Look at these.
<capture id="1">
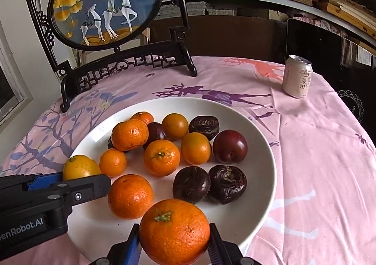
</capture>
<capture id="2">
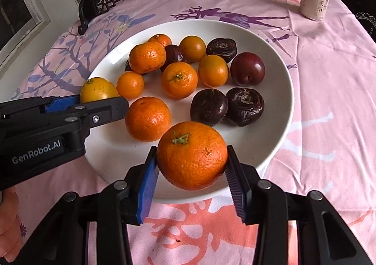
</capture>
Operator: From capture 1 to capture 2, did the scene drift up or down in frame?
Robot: Up.
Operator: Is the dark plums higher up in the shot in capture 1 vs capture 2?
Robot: No.
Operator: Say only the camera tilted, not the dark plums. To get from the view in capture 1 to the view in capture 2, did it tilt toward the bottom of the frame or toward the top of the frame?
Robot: Toward the bottom of the frame.
